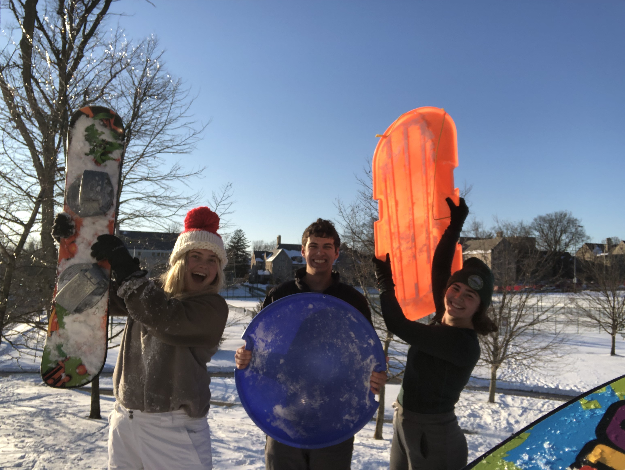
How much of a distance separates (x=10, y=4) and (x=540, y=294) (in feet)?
66.5

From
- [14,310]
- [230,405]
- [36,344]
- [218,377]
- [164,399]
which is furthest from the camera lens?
[218,377]

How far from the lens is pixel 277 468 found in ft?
6.84

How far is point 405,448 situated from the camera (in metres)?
2.04

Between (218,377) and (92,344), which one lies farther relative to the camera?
(218,377)

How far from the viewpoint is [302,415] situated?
206 centimetres

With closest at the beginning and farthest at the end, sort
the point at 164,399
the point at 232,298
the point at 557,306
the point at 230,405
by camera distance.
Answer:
the point at 164,399 < the point at 230,405 < the point at 557,306 < the point at 232,298

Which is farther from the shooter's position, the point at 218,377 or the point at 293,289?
the point at 218,377

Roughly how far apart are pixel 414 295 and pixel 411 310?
0.10 meters

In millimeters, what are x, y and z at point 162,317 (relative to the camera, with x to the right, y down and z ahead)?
(-649, 359, 1694)

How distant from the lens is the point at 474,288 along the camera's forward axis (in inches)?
81.3

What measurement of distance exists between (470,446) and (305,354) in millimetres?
7127

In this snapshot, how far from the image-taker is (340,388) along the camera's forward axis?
2.06 meters

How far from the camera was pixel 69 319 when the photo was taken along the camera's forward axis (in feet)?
7.66

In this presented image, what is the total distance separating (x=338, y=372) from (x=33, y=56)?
289 inches

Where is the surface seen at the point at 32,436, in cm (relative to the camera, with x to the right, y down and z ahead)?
(-416, 299, 581)

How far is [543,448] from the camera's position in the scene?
4.78 ft

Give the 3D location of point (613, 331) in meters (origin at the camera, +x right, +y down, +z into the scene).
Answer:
(13.76, 4.40, 17.86)

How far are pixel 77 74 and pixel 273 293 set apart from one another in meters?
6.12

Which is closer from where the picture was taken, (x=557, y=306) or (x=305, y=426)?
(x=305, y=426)

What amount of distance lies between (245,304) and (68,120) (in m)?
25.2

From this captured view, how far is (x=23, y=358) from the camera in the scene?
47.4 feet

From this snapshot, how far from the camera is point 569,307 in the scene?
86.2 feet
